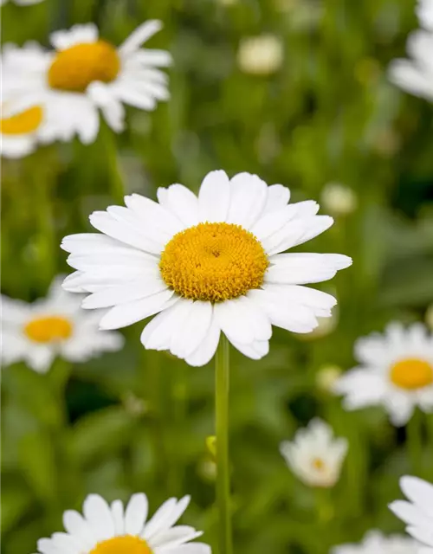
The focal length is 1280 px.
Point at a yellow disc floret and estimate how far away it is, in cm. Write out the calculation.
Pixel: (213, 262)
Endpoints: (159, 265), (267, 260)
Size in pixels = √((267 − 159)² + (265 − 260)²) = 108 px
Real size ≈ 2.3 cm
Distance = focal length × real size ÷ size in pixels = 1280 × 2.3 ÷ 108 = 27.3 cm
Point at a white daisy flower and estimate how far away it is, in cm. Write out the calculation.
Pixel: (207, 267)
Endpoints: (69, 264), (350, 264)
Size in pixels = 350 − 69 = 281 px
Real size ≈ 6.1 cm
Distance = focal length × real size ÷ size in pixels = 1280 × 6.1 ÷ 281 = 27.8 cm
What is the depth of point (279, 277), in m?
0.28
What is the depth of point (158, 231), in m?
0.29
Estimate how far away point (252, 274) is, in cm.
27.5
